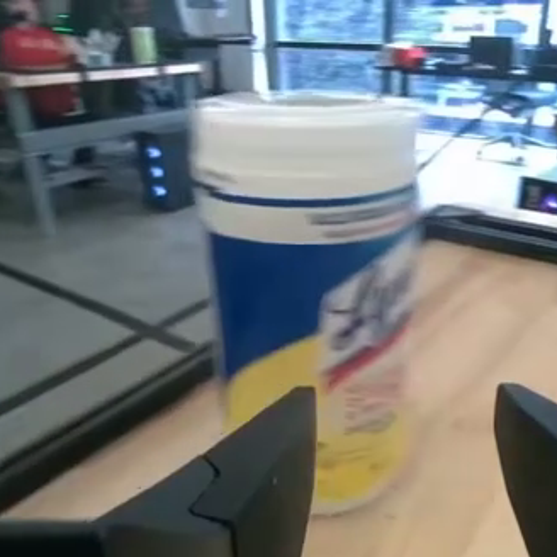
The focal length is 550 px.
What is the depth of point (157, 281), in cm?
272.3
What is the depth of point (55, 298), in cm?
254.7
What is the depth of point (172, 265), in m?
2.878
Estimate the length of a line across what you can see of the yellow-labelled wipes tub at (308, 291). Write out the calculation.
Real size ~ 9.7 cm
Edge pixels: (214, 304), (415, 301)
Apparent size = sqrt((415 - 214)**2 + (304 - 301)**2) = 201 px
